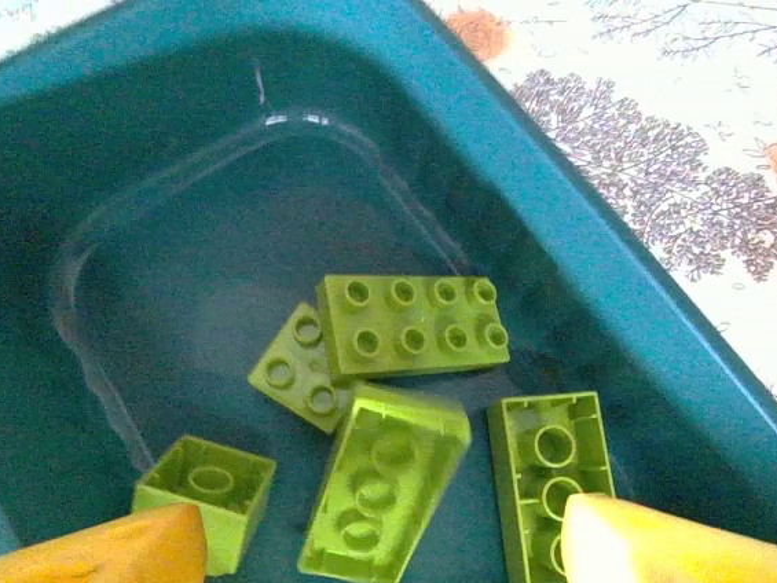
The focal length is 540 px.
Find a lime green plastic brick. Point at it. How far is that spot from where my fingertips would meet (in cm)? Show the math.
Where the fingertips would meet: pixel (383, 526), depth ≈ 9.4 cm
Lime green plastic brick: pixel (403, 440), depth ≈ 14.7 cm
Ahead = object depth − fingertip depth = 14.7 − 9.4 = 5.3 cm
Right of the fingertips ≈ 0.6 cm
Down from the fingertips ≈ -0.4 cm
Distance = √(ahead² + right² + down²) = √(5.3² + 0.6² + (-0.4)²) = 5.3 cm
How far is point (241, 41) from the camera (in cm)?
17.0
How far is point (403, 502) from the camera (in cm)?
14.7
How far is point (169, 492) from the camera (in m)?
0.14
